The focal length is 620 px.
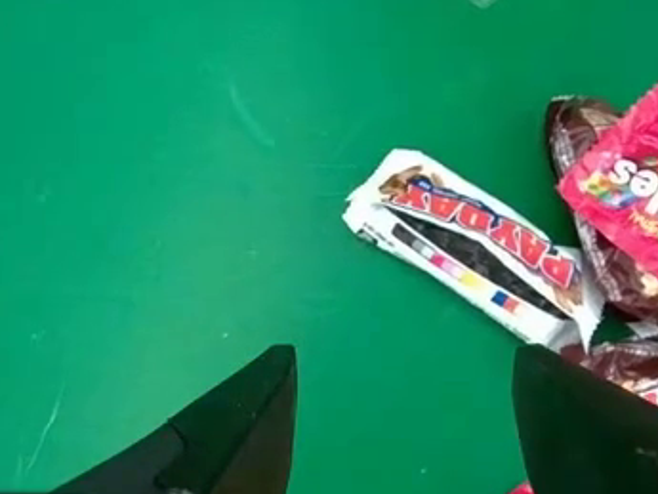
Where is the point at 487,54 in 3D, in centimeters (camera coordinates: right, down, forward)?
(6.8, -8.3, 27.0)

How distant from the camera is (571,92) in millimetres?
266

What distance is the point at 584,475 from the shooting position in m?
0.077

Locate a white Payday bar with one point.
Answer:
[470, 254]

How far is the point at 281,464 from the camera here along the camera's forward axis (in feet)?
0.296

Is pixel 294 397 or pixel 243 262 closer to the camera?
pixel 294 397

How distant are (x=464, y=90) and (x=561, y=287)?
0.096 metres

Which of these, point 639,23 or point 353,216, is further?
point 639,23

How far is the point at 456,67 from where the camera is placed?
0.267m

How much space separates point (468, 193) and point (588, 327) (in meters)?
0.064

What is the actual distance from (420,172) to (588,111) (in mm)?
71

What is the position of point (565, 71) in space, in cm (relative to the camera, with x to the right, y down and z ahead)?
(10.2, -7.6, 26.9)

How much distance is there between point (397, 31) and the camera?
27.1cm

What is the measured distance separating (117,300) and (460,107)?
16.0 centimetres

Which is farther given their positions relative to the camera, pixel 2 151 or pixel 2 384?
pixel 2 151

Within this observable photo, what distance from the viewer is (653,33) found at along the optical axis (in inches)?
10.85

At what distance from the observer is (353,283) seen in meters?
0.239

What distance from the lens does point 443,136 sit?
0.846 ft
